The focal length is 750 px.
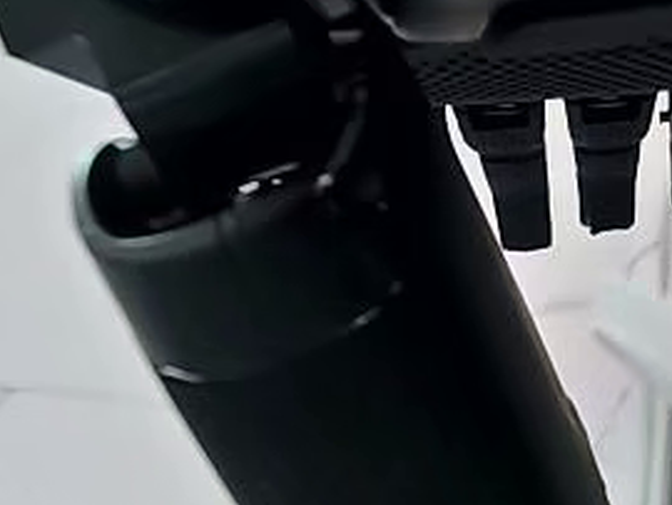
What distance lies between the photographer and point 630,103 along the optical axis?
0.130 metres

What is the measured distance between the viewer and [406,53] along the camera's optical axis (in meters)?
0.061

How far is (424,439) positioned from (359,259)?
0.60 inches

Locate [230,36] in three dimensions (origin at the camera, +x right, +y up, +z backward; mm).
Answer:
(-7, 15, -54)

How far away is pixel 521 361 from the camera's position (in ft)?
0.196

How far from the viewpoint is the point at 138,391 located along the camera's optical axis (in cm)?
77.2

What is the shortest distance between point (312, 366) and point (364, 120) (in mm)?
18

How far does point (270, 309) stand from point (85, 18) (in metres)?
0.023

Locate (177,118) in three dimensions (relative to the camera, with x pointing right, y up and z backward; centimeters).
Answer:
(-1.1, 0.9, -5.6)

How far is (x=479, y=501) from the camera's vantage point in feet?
0.194

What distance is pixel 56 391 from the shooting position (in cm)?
79.0

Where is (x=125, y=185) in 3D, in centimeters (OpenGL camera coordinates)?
(-1.5, 0.5, -5.9)

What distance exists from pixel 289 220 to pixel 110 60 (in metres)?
0.017

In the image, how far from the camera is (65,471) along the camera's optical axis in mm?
766

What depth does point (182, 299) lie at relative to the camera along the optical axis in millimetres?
55

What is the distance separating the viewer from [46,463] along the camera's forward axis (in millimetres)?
772

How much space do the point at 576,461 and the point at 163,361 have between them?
0.117ft
